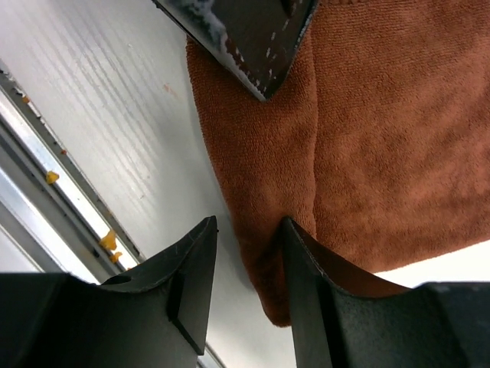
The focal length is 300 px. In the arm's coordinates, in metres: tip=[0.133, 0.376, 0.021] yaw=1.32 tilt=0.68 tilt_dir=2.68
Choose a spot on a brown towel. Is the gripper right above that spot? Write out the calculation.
Brown towel: pixel (368, 149)
Where the gripper would land: (248, 225)
Error right in the image ≈ 0.060 m
Error up in the image ≈ 0.037 m
Image right, in the arm's axes = (cos(yaw), sin(yaw)) = (cos(1.32), sin(1.32)) = (0.248, 0.969)
Image up, in the arm's axes = (-sin(yaw), cos(yaw)) = (-0.969, 0.248)
Move = error right · image right + error up · image up = 0.060 · (0.248, 0.969) + 0.037 · (-0.969, 0.248) = (-0.021, 0.067) m
Goal = tip + move = (0.133, 0.376) + (-0.021, 0.067) = (0.112, 0.443) m
Length of the move = √((-0.021)² + 0.067²) = 0.070 m
Lined up (within 0.02 m)? 0.070 ≥ 0.02, so no
